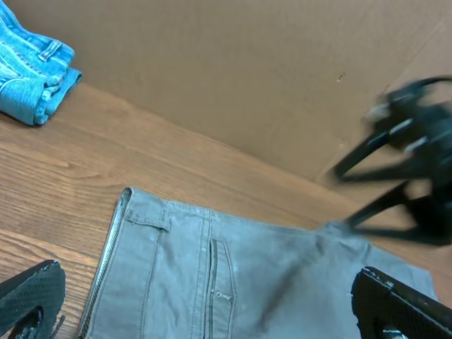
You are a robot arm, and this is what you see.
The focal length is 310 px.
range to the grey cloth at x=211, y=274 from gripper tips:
22.5 cm
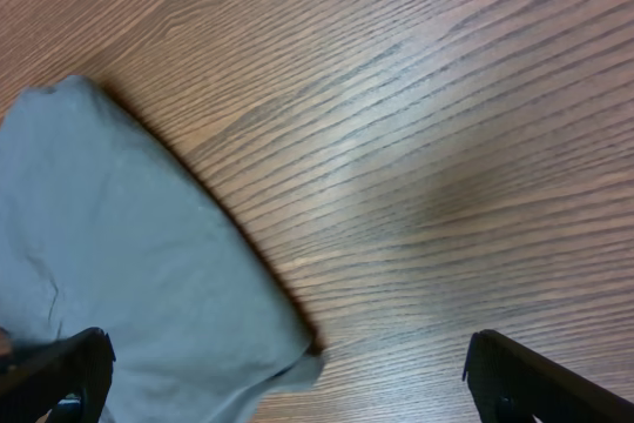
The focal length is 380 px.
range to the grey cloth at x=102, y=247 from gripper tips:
30.9 cm
